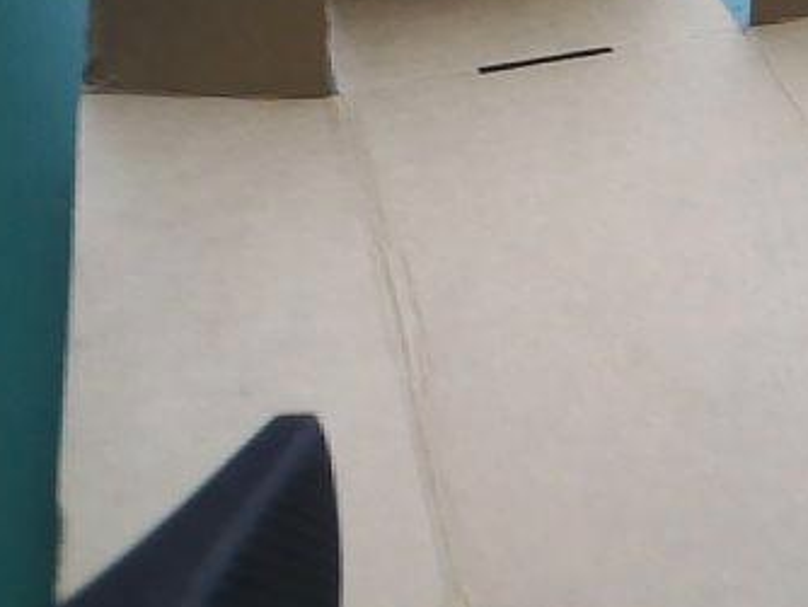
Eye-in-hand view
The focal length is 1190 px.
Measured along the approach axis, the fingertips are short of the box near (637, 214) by 30.0cm.
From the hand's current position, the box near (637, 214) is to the right.
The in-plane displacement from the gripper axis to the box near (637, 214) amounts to 2.3cm right and 9.4cm down.
